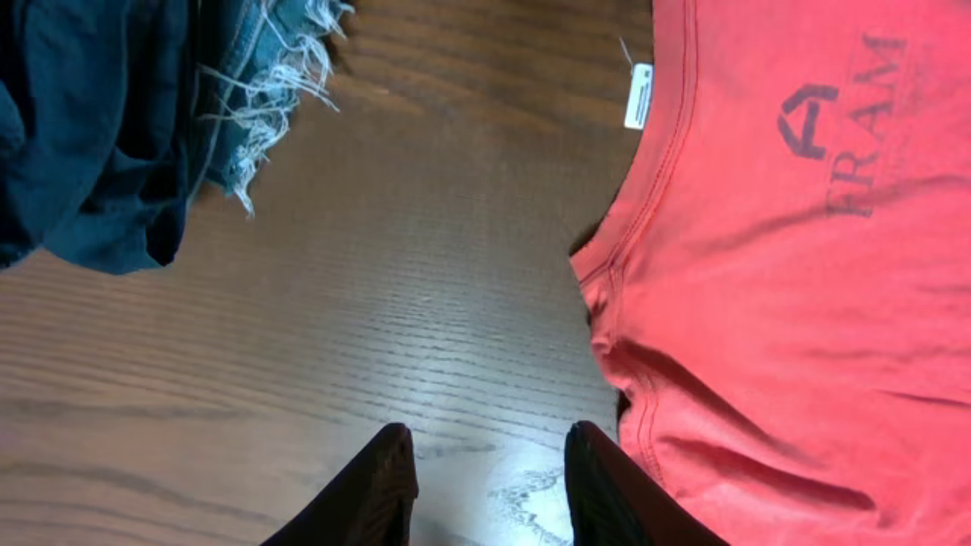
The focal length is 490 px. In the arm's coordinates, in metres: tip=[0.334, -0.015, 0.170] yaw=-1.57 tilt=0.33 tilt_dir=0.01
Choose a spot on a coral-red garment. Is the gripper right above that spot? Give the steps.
Coral-red garment: at (774, 263)
Going straight down, the gripper lands at: (490, 291)
Gap right in the image ≈ 0.156 m
Gap up in the image ≈ 0.018 m
Image right, in the arm's axes = (cos(yaw), sin(yaw)) = (cos(-1.57), sin(-1.57)) = (0.001, -1.000)
Image up, in the arm's axes = (-sin(yaw), cos(yaw)) = (1.000, 0.001)
Move = gap right × image right + gap up × image up = 0.156 × (0.001, -1.000) + 0.018 × (1.000, 0.001) = (0.018, -0.156) m
Goal = tip + move = (0.334, -0.015) + (0.018, -0.156) = (0.352, -0.171) m
Length of the move = √(0.018² + (-0.156)²) = 0.157 m
Lined up (within 0.02 m)? 0.157 ≥ 0.02, so no
